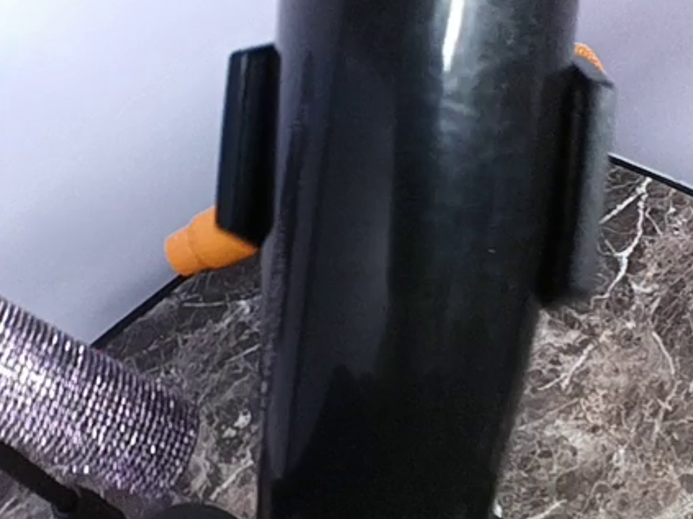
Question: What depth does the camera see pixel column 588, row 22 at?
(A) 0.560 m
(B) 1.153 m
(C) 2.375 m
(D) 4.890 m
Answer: A

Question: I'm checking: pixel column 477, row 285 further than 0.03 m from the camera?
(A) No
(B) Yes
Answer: B

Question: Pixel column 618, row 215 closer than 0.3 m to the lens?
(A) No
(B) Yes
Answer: A

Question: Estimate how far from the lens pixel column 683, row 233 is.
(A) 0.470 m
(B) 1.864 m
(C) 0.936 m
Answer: A

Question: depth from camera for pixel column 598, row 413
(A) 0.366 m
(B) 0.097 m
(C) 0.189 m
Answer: A

